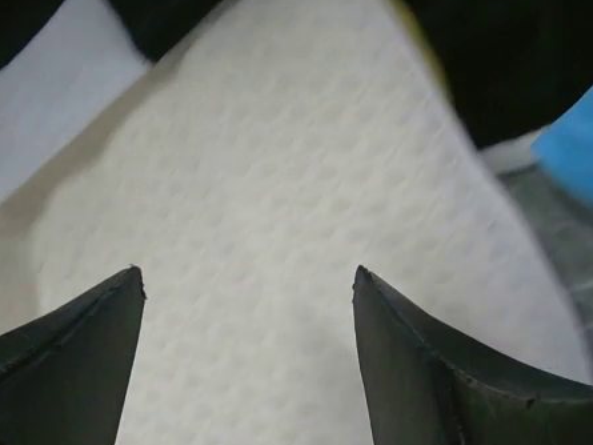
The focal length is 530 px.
The camera is separated from the point at (391, 80) by 235 mm.
From the lens, the point at (60, 389) is about 91 mm away.
In camera coordinates, the point at (12, 373) has a depth of 76 mm.
The point at (80, 264) is at a depth of 289 mm.
